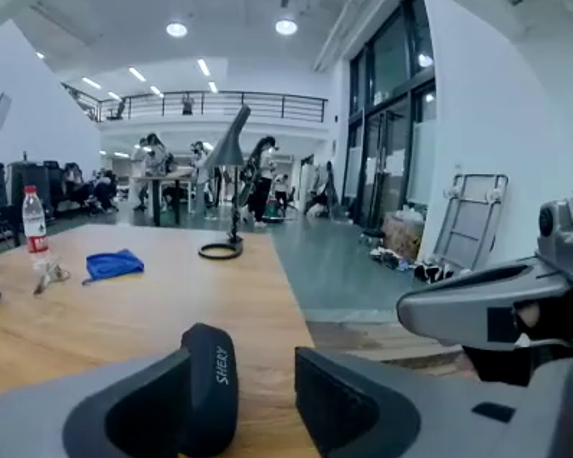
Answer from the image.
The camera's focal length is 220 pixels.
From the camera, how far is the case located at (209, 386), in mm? Its depth is about 158 mm.
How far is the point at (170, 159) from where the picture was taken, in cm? Estimated at 326.1 cm.
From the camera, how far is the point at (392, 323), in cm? It's 140.7 cm away.
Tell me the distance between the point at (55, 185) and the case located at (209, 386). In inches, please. approx 184.6 in
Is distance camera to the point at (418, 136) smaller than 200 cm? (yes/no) No.
